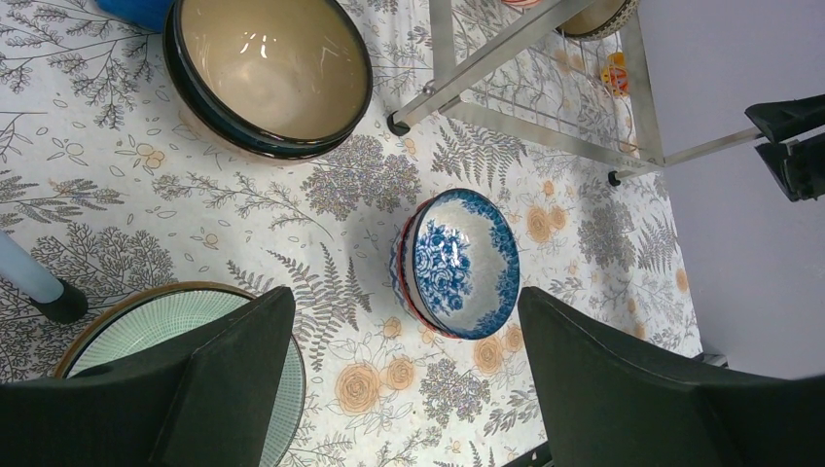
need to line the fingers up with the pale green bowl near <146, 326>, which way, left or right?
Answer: left
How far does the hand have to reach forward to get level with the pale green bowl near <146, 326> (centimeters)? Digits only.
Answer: 1.5
